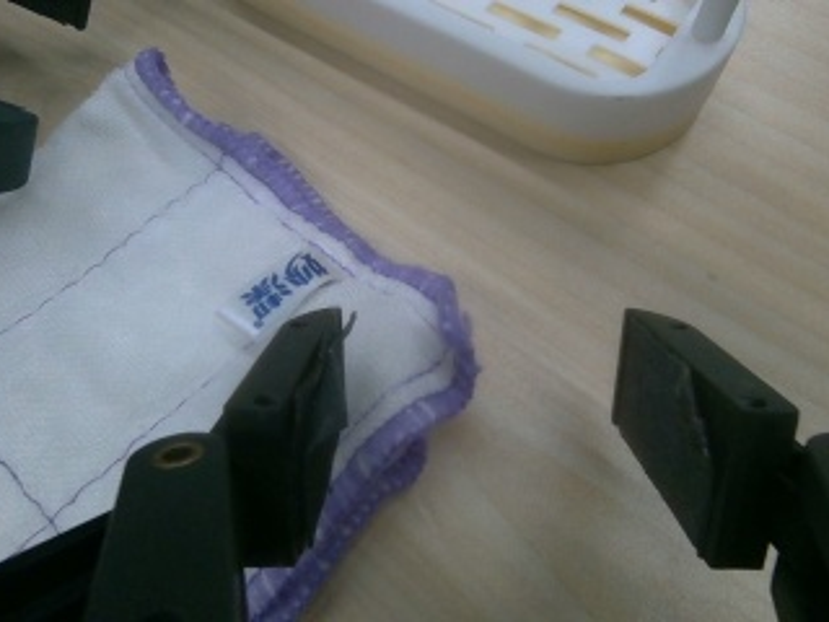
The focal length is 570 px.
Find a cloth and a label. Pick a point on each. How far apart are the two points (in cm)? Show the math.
Cloth: at (66, 356), depth ≈ 13.2 cm
Label: at (270, 296), depth ≈ 13.3 cm
Offset in the image plane ≈ 5.0 cm
Depth offset = 13.3 - 13.2 = 0.1 cm
Straight-line distance = √(offset in the image plane² + depth offset²) = √(5.0² + 0.1²) = 5.0 cm
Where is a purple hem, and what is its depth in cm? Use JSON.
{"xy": [395, 449], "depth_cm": 10.8}
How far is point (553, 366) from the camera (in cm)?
13.2
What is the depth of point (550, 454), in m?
0.12
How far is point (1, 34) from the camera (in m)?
0.18
